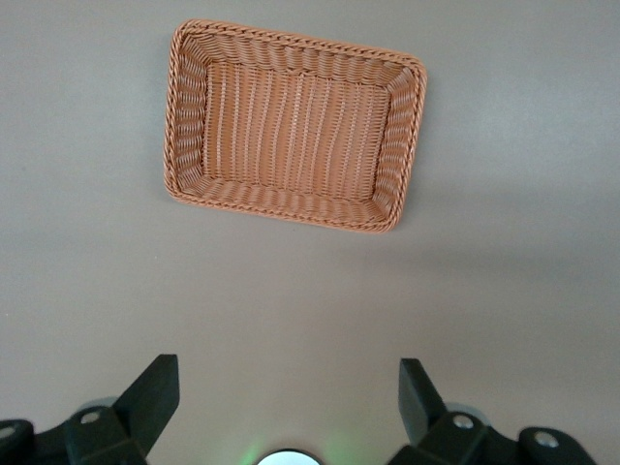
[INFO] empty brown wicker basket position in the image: 292,126
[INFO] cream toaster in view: no
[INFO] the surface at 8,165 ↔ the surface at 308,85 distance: 19 in
